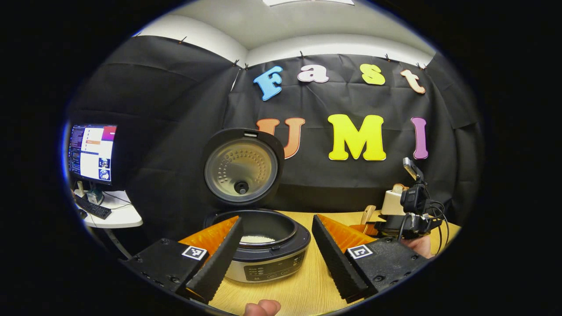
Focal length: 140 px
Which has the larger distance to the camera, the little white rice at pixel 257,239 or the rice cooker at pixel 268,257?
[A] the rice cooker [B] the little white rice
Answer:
B
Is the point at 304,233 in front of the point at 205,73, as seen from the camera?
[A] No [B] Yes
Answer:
B
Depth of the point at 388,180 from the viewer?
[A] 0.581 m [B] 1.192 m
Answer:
A
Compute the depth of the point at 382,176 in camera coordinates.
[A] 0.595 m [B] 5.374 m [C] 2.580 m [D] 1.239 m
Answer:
A
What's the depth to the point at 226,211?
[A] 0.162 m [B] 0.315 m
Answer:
B
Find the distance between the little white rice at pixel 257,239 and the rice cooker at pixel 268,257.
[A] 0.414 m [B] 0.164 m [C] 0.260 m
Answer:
B
